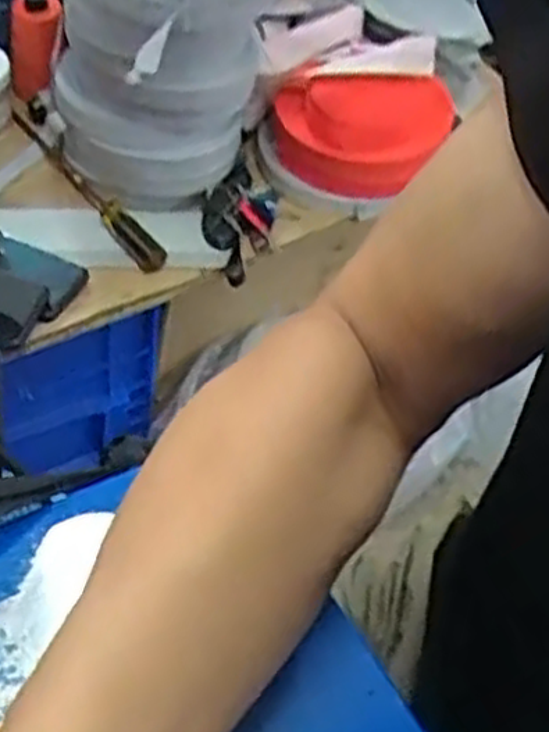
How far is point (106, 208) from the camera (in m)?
1.017
